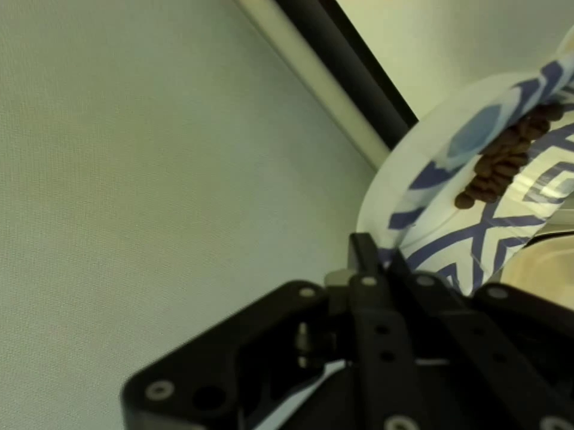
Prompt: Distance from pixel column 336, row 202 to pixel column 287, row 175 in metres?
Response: approx 0.074m

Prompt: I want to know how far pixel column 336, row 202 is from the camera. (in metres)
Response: Close to 0.479m.

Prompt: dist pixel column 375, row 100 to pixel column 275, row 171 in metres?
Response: The distance is about 0.137m.

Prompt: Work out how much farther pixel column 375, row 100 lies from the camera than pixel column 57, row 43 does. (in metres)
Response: Pixel column 375, row 100 sits 0.154m further back.

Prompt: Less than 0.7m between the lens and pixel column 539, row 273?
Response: Yes

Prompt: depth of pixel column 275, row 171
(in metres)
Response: 0.426m or so.

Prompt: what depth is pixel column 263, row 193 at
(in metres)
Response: The camera is 0.411m from pixel column 263, row 193.

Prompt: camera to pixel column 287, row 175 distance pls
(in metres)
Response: Estimated at 0.435m.

